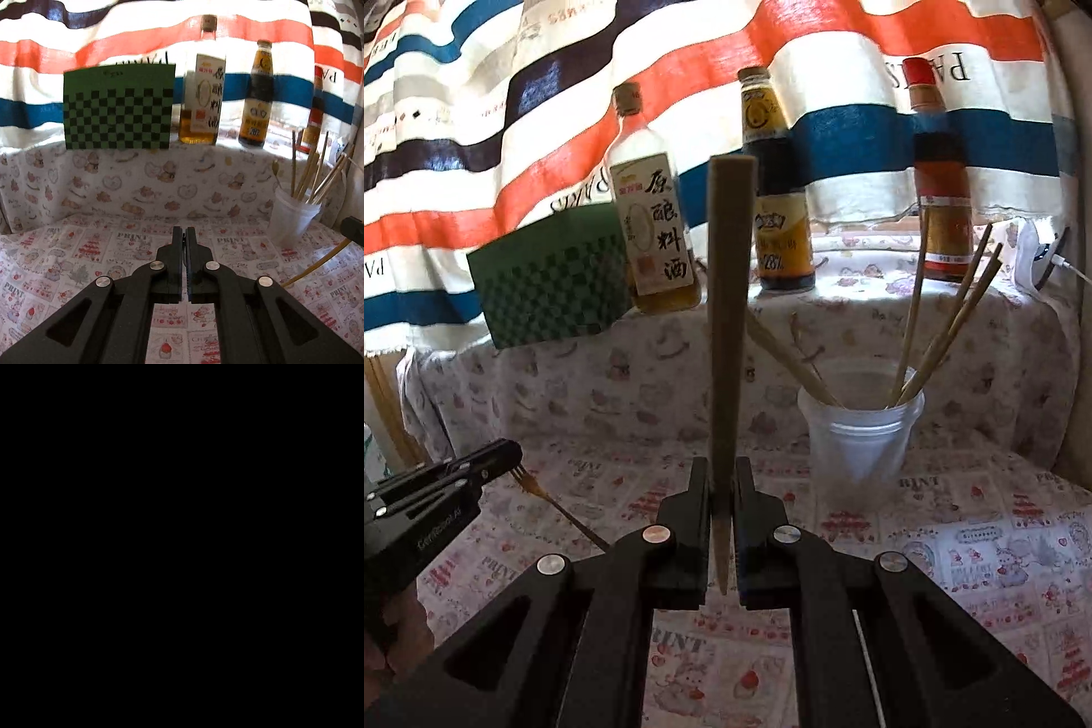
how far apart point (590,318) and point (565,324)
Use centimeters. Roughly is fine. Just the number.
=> 3
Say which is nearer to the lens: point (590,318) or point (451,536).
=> point (451,536)
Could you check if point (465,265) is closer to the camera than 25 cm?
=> No
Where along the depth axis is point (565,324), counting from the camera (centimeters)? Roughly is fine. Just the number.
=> 33
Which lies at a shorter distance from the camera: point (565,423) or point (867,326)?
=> point (867,326)
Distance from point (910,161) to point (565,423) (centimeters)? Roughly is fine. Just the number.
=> 52
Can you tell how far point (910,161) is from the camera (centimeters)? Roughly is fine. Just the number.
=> 27
